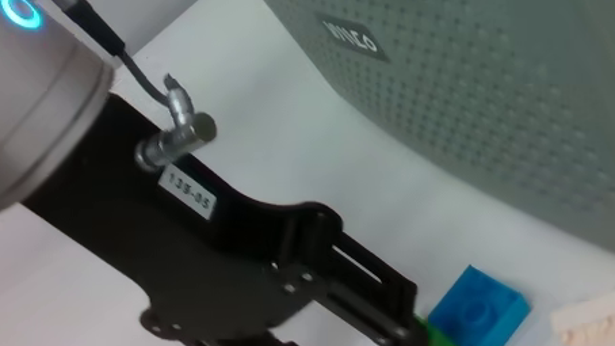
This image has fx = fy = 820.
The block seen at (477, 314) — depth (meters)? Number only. 0.333
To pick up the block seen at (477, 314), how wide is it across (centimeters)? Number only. 3.2
